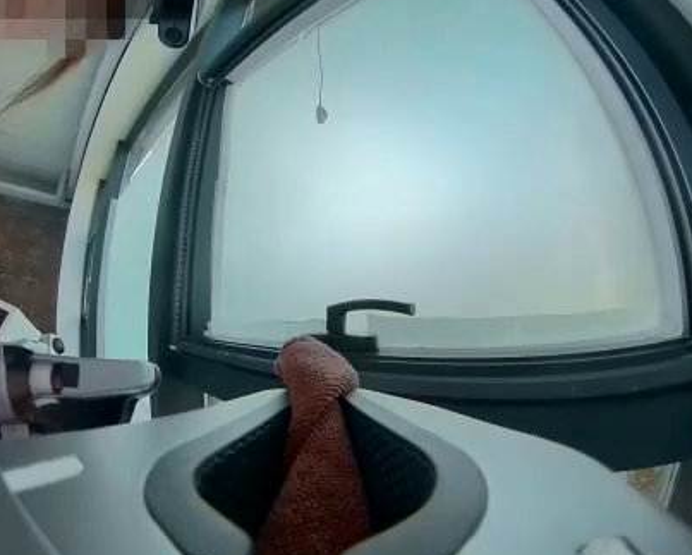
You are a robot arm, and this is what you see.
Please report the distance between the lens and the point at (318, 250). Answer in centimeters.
41.3 centimeters

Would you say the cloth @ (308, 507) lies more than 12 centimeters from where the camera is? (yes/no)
No

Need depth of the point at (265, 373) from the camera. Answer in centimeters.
35.9 centimeters

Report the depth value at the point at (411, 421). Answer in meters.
0.076 meters

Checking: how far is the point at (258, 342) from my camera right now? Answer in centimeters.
43.2 centimeters

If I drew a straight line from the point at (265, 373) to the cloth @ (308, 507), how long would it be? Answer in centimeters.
30.4 centimeters

